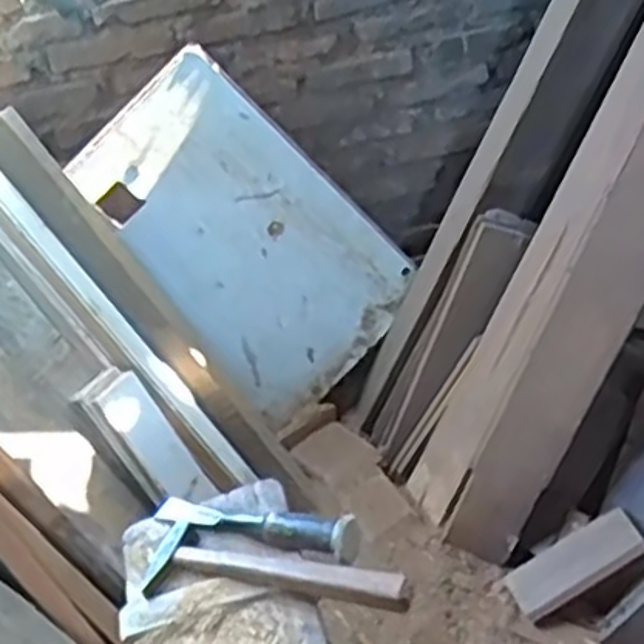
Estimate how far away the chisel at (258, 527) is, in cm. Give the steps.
Edges: (155, 518), (359, 538)
Real span ≈ 22.8 cm
Span in pixels = √((359 − 155)² + (538 − 518)²) = 205 px
Focal length ≈ 900 px
Distance = focal length × real span ÷ span in pixels = 900 × 22.8 ÷ 205 = 100.1 cm
